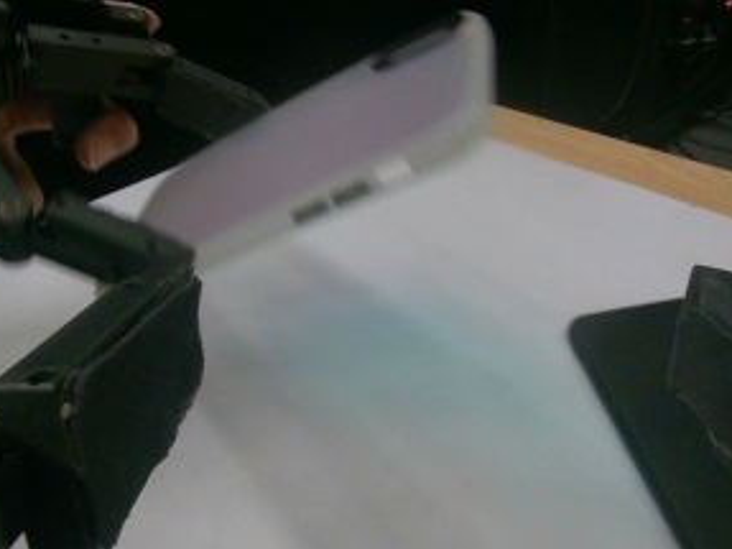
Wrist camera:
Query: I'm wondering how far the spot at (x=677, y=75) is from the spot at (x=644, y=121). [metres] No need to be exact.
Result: 0.18 metres
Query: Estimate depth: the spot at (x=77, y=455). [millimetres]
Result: 62 millimetres
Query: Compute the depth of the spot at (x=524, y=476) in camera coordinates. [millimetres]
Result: 246 millimetres
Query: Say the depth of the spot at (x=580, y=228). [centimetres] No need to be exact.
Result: 38 centimetres
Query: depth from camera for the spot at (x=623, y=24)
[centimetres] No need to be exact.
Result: 132 centimetres
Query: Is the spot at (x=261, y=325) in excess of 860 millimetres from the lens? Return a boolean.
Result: false
